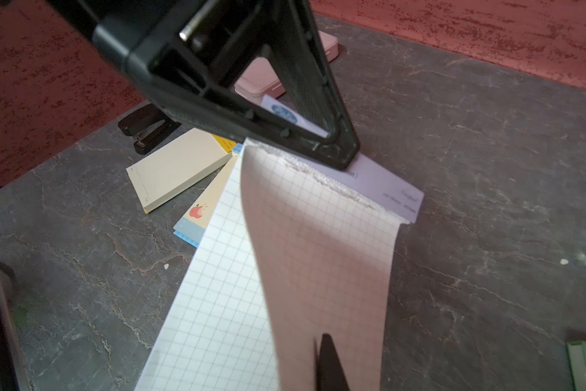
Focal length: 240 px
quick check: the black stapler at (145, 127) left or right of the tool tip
Left.
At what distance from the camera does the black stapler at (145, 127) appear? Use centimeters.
37.7 cm.
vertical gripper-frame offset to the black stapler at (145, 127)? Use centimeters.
3.0 cm up.
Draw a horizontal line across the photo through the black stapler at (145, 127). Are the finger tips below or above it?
Below.
